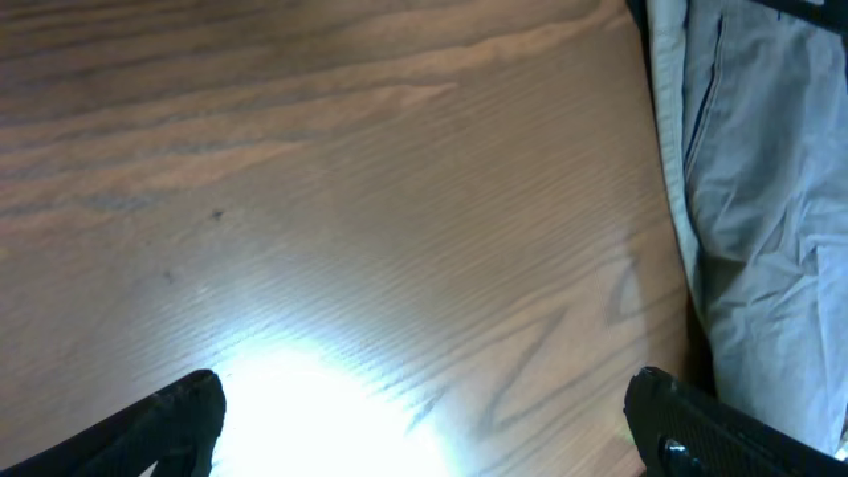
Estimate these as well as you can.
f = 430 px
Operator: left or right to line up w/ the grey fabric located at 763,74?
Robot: Right.
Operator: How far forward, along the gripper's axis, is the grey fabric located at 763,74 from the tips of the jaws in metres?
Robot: Around 0.301 m.
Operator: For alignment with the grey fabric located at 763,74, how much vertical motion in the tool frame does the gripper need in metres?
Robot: Up by 0.040 m.
